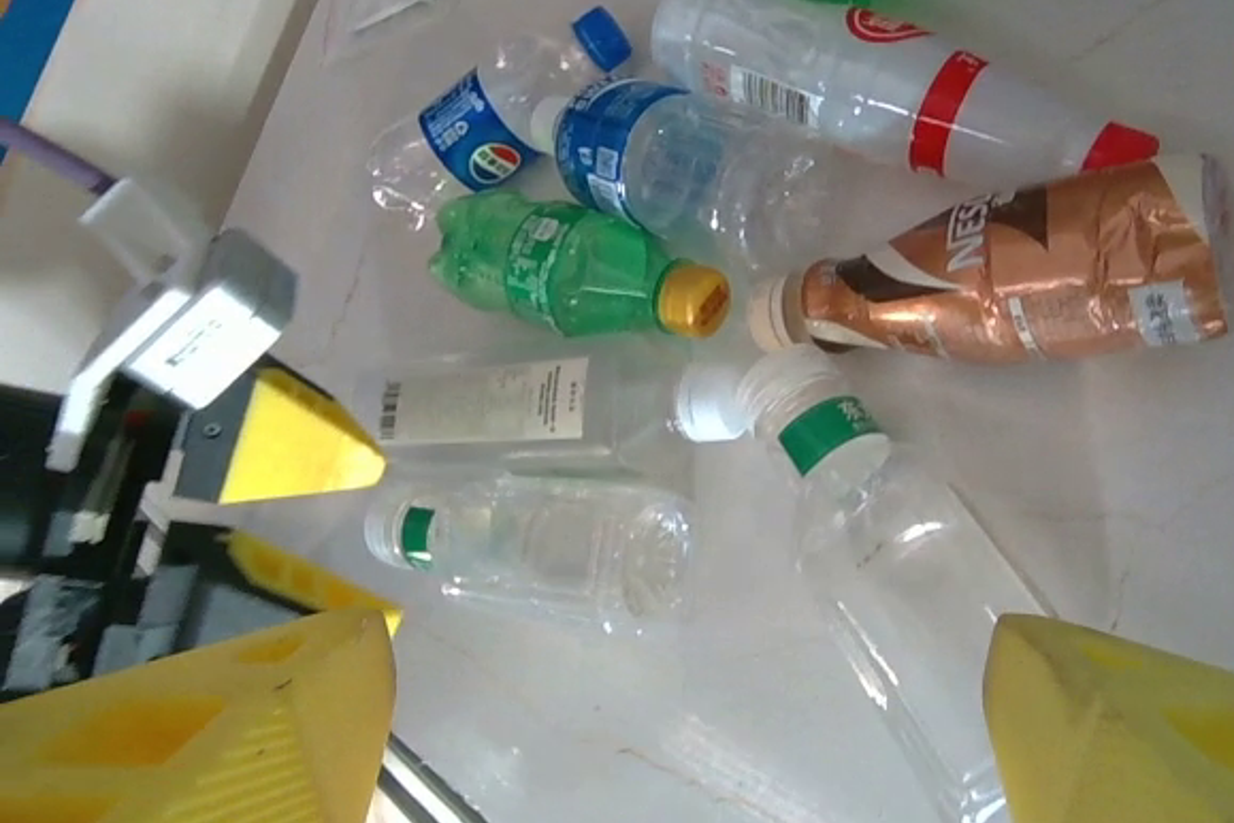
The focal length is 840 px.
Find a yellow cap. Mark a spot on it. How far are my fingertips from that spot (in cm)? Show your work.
Where the fingertips would meet: pixel (689, 653), depth ≈ 9.4 cm
Yellow cap: pixel (693, 295), depth ≈ 33.6 cm
Ahead = object depth - fingertip depth = 33.6 - 9.4 = 24.2 cm
Right of the fingertips ≈ 0.5 cm
Down from the fingertips ≈ -5.7 cm
Total distance = √(ahead² + right² + down²) = √(24.2² + 0.5² + (-5.7)²) = 24.9 cm
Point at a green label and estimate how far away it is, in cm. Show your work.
Position in the image: (840, 418)
Opposite edges: (786, 454), (863, 408)
Apparent size = √((863 - 786)² + (454 - 408)²) = 90 px
Actual size ≈ 3.2 cm
Distance = focal length · actual size / apparent size = 840 · 3.2 / 90 = 29.9 cm
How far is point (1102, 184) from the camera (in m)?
0.244
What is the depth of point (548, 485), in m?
0.348
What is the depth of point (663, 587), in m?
0.343
